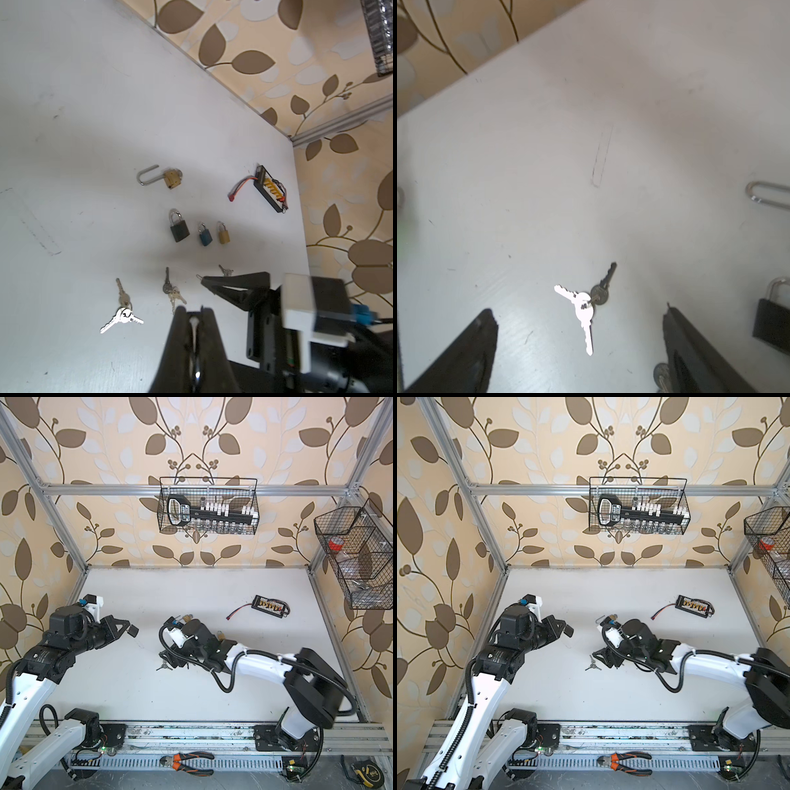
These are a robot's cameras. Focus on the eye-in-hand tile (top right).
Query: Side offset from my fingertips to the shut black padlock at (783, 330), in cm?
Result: right by 14.9 cm
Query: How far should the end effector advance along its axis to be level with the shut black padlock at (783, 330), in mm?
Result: ~44 mm
